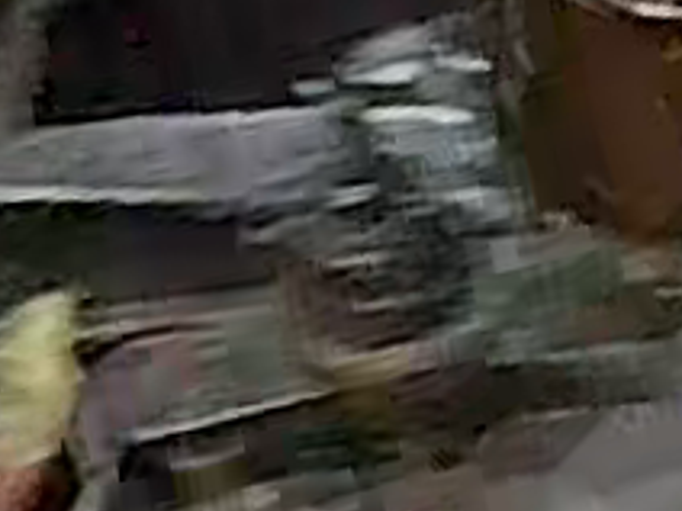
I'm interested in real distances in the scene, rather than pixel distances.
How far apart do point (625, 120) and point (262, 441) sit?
0.502ft

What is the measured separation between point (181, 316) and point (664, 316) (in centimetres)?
16.0

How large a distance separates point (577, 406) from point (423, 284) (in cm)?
5.9

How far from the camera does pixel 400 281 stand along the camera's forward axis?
603 mm

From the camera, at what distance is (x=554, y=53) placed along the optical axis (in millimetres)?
534

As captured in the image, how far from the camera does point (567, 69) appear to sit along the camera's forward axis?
531 mm

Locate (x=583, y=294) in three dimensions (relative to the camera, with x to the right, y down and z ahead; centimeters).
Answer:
(7.2, 1.1, 59.4)

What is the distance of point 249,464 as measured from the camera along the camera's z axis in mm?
598

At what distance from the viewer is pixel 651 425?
0.584m

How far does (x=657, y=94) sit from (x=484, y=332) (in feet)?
0.352

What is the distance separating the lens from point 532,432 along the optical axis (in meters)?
0.588

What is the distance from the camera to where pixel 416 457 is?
0.592 meters

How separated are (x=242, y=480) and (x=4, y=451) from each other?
8.0 cm

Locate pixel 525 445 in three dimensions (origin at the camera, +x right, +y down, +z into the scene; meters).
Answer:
(0.054, 0.056, 0.586)

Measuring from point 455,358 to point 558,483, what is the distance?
49 mm

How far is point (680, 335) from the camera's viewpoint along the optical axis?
58.7 cm

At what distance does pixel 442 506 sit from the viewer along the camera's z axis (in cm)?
58.6

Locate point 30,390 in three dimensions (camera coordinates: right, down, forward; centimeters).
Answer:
(-8.6, 3.8, 55.9)
